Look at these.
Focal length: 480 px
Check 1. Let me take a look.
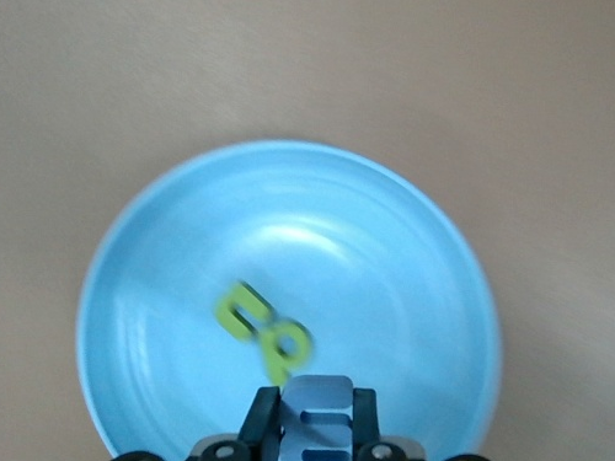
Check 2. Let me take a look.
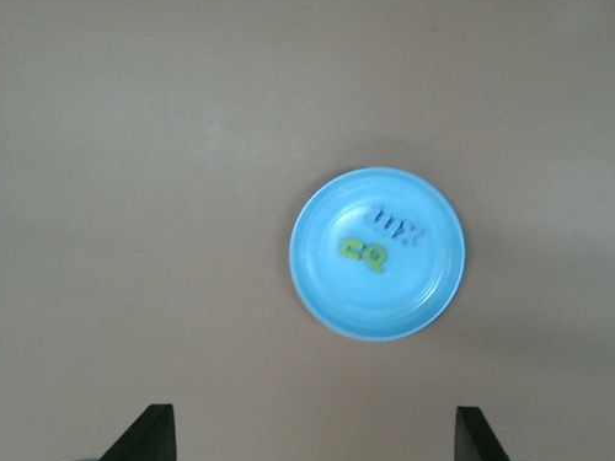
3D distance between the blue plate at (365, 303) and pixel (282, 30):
33 cm.
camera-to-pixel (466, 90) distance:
54 cm.
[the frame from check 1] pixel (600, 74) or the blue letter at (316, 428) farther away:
Pixel (600, 74).
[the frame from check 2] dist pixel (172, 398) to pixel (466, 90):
52 cm.
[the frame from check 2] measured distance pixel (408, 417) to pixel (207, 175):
39 cm.
